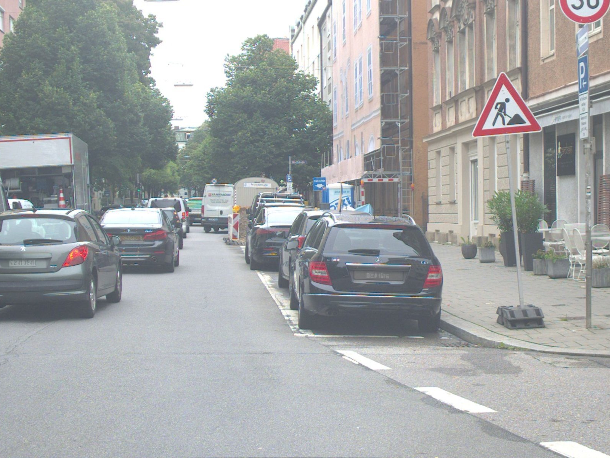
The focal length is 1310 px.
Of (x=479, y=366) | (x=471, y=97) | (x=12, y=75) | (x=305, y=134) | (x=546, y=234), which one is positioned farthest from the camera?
(x=305, y=134)

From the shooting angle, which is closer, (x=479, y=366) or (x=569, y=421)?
(x=569, y=421)

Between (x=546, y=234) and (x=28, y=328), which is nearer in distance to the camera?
(x=28, y=328)

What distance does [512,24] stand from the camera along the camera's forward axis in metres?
35.5

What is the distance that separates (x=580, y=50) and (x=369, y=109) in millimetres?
29183

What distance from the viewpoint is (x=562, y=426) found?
907 centimetres

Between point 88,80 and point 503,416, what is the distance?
51644 mm

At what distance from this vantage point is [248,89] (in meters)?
75.9

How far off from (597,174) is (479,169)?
12953 mm

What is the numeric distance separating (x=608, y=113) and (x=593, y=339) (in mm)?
12412

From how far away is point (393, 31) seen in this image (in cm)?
5531

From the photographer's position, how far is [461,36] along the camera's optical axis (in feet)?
141

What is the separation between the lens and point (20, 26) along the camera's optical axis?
241 feet

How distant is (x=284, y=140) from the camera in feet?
247

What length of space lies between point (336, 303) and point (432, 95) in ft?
119

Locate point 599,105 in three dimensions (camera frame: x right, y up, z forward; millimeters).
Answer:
(5958, 2473, 26510)

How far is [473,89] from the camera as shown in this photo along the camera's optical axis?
4095 centimetres

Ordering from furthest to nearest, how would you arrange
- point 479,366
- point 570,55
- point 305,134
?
point 305,134
point 570,55
point 479,366

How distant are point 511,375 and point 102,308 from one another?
714 cm

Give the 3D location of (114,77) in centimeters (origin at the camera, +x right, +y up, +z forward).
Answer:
(-898, 706, 6129)

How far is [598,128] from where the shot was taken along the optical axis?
28.2 meters

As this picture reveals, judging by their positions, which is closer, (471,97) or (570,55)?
(570,55)

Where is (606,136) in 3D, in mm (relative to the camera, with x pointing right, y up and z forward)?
(6481, 1975, 28199)
